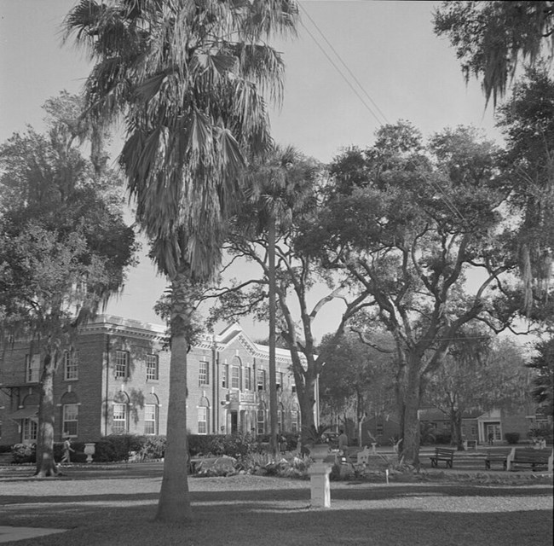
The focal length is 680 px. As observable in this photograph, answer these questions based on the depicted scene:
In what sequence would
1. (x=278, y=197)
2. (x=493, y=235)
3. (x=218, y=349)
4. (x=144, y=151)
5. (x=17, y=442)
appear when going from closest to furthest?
1. (x=144, y=151)
2. (x=493, y=235)
3. (x=278, y=197)
4. (x=17, y=442)
5. (x=218, y=349)

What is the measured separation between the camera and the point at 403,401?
34500 millimetres

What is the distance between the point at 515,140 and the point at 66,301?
16583mm

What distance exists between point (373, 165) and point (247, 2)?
40.3ft

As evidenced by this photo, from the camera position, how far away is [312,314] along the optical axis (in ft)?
110

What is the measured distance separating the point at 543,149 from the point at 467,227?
892cm

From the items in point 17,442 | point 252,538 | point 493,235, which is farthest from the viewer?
point 17,442

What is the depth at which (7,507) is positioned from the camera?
15.7 m

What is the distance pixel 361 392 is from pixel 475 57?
58.9 m

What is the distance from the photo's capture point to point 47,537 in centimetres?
1121

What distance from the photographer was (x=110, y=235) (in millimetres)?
25156

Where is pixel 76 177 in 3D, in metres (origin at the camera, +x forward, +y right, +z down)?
(24.72, -7.28, -3.48)

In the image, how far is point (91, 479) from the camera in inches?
940

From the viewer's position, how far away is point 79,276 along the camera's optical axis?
24.2 metres

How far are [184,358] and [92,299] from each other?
486 inches

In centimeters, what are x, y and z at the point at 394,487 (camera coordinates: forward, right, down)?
(1823, 314, 574)

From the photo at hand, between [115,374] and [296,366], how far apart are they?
13.2m

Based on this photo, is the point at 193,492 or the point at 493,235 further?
the point at 493,235

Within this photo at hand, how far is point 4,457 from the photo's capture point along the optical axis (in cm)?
4100

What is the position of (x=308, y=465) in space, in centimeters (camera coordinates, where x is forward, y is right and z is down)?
(2294, 105, 647)

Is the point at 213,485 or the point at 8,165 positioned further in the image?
the point at 8,165

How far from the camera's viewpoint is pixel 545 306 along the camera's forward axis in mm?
18984

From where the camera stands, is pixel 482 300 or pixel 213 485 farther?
pixel 482 300
